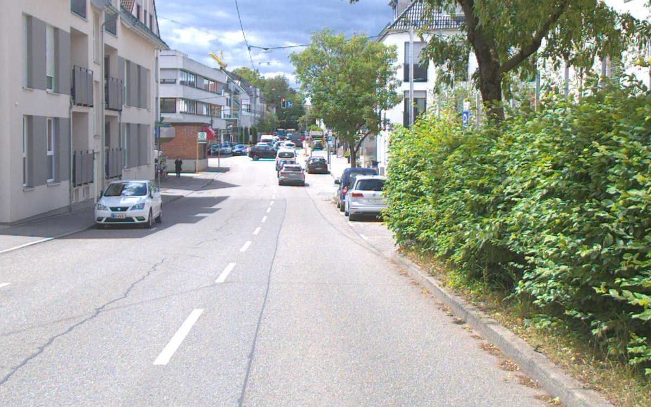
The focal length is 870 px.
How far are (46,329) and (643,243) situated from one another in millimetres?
6094

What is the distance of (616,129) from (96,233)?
2020cm

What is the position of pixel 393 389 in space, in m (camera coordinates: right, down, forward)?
(0.50, 1.29, 6.39)

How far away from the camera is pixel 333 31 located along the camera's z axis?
43.8 meters

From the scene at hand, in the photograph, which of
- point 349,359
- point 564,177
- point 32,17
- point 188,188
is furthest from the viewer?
point 188,188

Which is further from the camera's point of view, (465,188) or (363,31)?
(363,31)

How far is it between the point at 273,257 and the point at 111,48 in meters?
24.8

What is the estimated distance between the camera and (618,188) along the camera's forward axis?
546 centimetres

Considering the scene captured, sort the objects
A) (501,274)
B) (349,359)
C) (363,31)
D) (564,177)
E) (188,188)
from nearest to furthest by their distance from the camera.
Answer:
1. (564,177)
2. (349,359)
3. (501,274)
4. (363,31)
5. (188,188)

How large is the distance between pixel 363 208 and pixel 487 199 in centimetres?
2175

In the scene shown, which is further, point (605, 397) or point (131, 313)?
point (131, 313)

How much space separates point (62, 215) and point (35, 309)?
2044 centimetres

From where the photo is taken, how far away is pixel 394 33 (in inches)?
2174

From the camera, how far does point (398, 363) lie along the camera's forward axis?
23.9 feet

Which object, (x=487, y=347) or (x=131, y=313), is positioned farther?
(x=131, y=313)

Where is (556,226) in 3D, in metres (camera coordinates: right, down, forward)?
(1.87, 0.18, 7.05)

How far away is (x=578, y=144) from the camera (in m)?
6.63

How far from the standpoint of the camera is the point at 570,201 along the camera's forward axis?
6.82 m

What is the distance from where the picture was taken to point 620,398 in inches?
225

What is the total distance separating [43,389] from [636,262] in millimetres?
4069

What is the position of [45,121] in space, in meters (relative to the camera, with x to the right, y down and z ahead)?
(-9.04, -2.53, 27.96)

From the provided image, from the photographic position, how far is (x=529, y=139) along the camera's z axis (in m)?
7.85

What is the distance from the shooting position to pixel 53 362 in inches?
282
